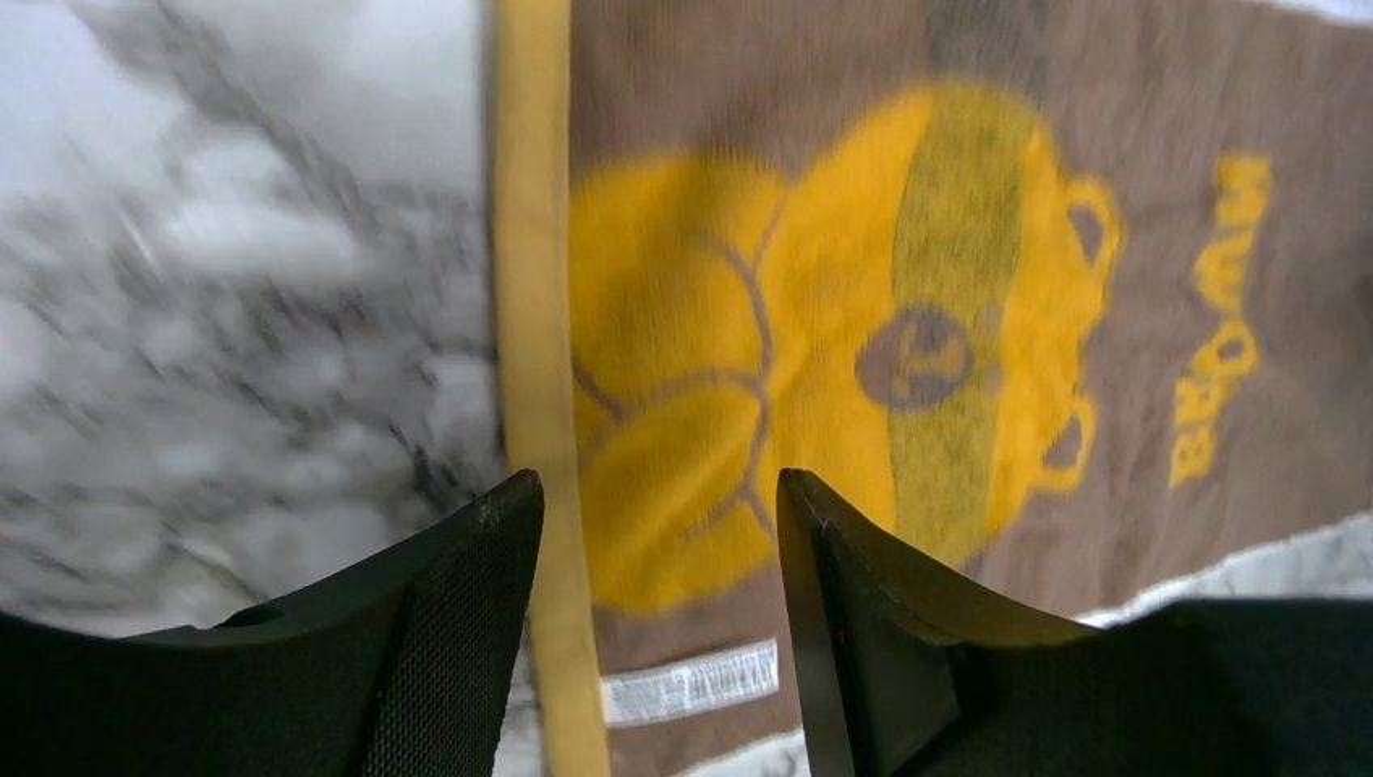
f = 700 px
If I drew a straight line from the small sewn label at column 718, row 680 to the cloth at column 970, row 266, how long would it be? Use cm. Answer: 14.9 centimetres
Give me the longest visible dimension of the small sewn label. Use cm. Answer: 5.6 centimetres
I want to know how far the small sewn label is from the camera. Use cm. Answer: 21.1 centimetres
